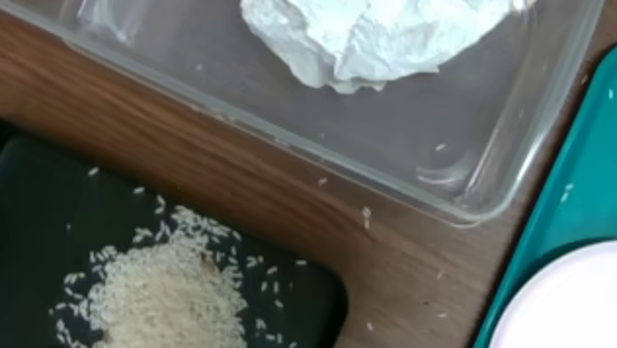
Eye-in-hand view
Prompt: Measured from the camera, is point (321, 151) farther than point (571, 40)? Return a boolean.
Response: true

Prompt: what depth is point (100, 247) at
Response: about 44.4 centimeters

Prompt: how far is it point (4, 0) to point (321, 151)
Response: about 19.2 centimeters

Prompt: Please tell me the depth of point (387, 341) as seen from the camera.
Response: about 42.1 centimeters

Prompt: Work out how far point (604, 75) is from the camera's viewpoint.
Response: about 40.1 centimeters

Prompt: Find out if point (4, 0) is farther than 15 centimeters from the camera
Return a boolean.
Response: true

